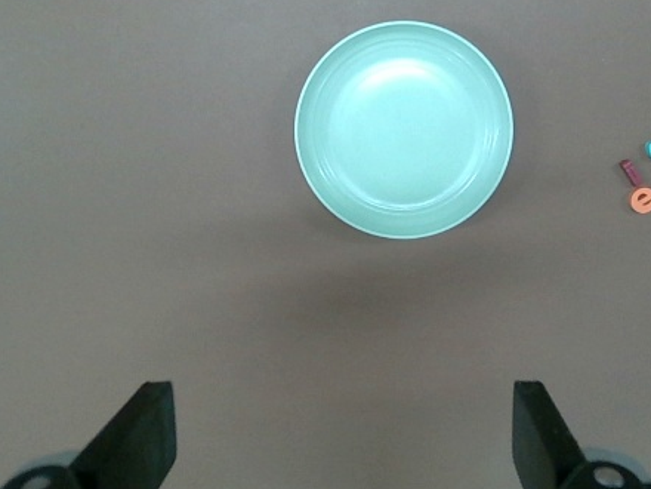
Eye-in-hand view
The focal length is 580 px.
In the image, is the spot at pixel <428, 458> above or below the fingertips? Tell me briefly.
The spot at pixel <428, 458> appears below the fingertips in the image.
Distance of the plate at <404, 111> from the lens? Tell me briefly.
53.3 cm.
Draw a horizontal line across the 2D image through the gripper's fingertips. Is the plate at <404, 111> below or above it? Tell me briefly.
The plate at <404, 111> appears above the gripper's fingertips in the 2D image.
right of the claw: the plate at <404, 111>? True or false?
true
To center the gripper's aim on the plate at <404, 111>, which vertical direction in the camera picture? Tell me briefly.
Camera frame says up.
